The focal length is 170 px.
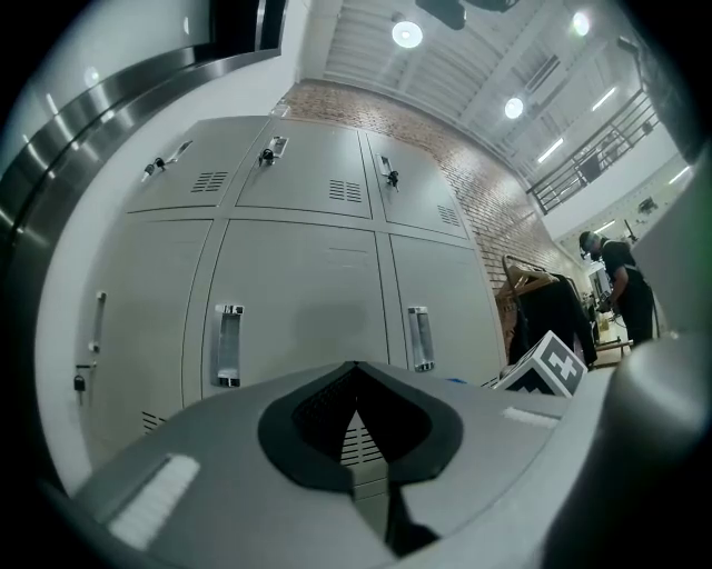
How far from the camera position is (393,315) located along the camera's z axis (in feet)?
0.86

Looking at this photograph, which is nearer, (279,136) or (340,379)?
(340,379)

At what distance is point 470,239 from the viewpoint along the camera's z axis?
415mm

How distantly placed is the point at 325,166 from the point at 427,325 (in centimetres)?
40.9

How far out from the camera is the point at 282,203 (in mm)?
278

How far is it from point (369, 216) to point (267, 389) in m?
0.33

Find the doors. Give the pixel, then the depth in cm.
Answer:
(302,288), 23.7 cm

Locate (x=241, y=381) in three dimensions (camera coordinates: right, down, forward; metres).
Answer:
(-0.146, 0.128, 0.172)

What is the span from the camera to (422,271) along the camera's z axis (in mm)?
312

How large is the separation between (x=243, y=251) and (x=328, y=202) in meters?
0.18

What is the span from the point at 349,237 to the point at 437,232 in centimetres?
22.5

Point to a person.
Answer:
[617, 288]

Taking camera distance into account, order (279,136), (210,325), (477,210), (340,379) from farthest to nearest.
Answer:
1. (477,210)
2. (279,136)
3. (210,325)
4. (340,379)

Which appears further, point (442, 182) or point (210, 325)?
point (442, 182)

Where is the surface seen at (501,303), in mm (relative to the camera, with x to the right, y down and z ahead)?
(1110, 168, 1051)

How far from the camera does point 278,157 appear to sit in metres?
0.32

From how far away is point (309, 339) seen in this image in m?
0.22

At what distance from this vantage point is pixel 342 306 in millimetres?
245

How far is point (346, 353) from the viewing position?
0.730 feet
